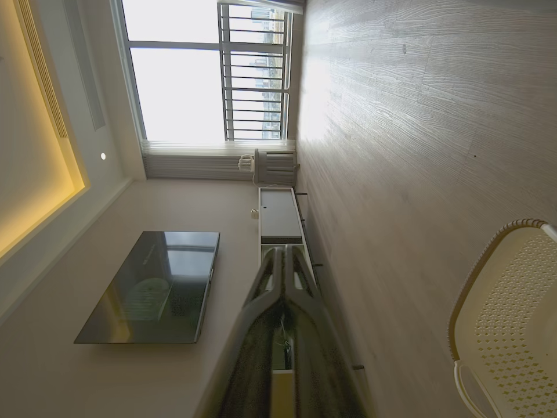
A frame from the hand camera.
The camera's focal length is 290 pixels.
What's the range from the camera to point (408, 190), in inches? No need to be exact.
Around 37 inches.
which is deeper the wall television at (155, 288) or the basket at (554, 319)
The wall television.
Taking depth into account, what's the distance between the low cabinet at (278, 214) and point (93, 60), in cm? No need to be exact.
Around 289 centimeters.
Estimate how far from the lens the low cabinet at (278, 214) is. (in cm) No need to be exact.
Around 236 centimeters.
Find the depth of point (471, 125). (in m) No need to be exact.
Around 0.65 meters.
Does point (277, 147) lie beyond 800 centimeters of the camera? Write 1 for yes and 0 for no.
0
